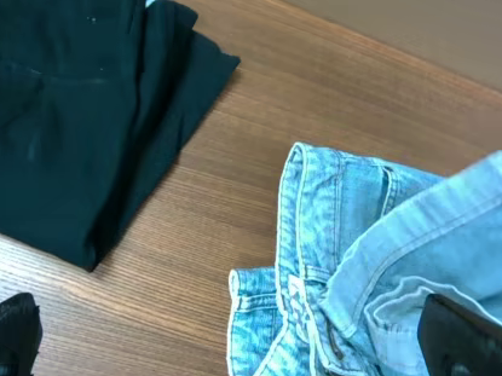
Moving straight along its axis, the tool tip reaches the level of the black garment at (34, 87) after 247 millimetres.
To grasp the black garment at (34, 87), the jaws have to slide left.
